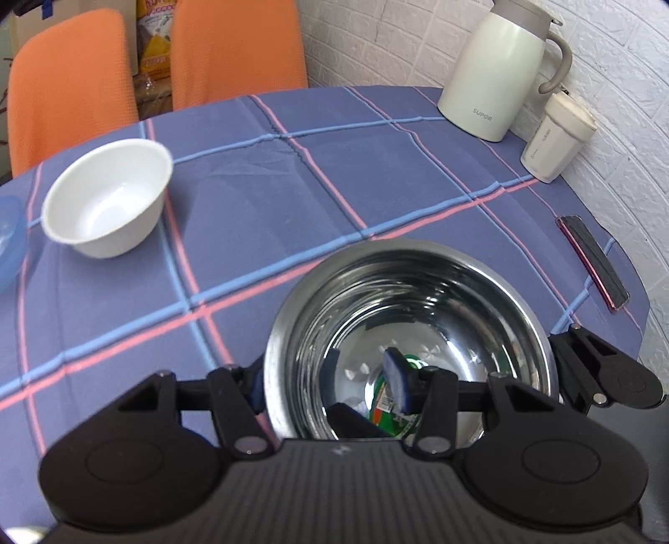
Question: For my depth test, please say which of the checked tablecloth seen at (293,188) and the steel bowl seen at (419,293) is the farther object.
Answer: the checked tablecloth

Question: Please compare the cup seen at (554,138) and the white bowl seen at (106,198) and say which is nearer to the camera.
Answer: the white bowl

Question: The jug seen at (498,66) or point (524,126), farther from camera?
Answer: point (524,126)

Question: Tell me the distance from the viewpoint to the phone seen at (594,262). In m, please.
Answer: roughly 0.322 m

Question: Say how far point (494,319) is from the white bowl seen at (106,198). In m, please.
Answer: roughly 0.313 m

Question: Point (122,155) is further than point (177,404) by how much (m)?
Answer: roughly 0.123 m

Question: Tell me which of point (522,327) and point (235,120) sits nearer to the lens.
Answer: point (522,327)

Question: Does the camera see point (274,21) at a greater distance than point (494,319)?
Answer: yes

